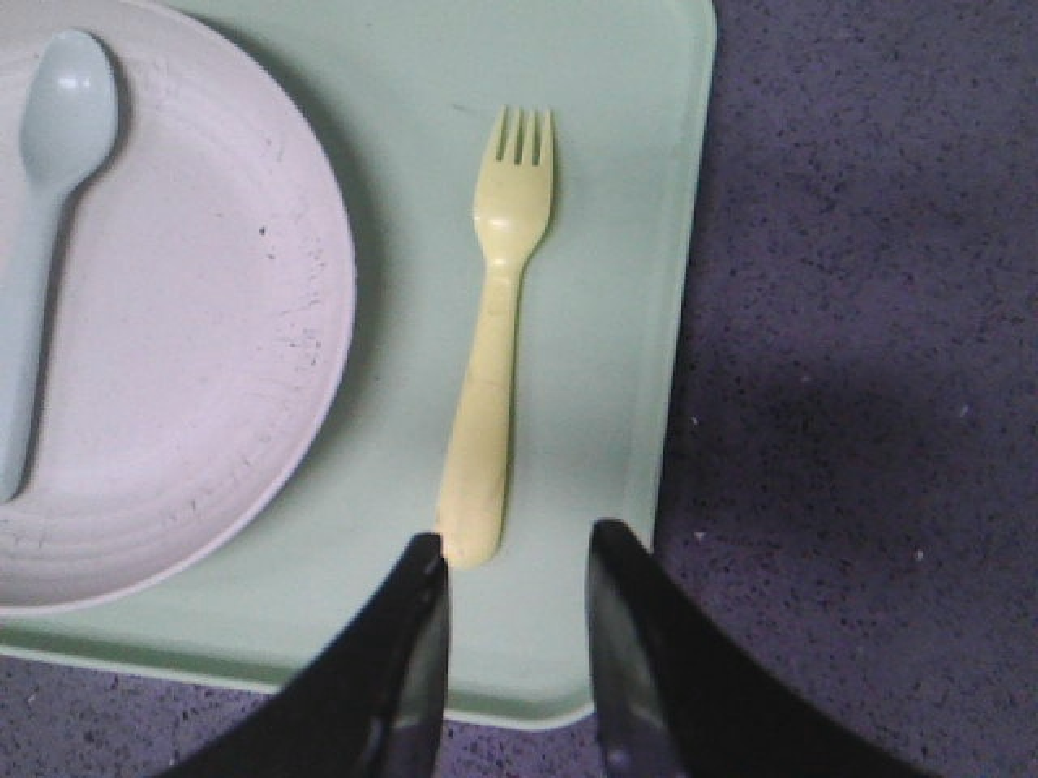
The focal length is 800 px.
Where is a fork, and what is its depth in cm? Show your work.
Pixel: (516, 170)
Endpoints: (469, 565), (523, 110)
Size in the image = √((523 - 469)² + (565 - 110)²) = 458 px
Physical size ≈ 15.7 cm
Depth = focal length · physical size / size in the image = 800 · 15.7 / 458 = 27.4 cm
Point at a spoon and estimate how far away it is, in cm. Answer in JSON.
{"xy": [70, 122], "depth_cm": 26.7}
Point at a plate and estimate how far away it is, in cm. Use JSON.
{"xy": [203, 324], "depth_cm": 27.0}
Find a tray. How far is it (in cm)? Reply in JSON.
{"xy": [401, 81], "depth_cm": 28.1}
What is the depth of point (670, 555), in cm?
26.8
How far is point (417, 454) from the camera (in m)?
0.27
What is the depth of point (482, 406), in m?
0.27
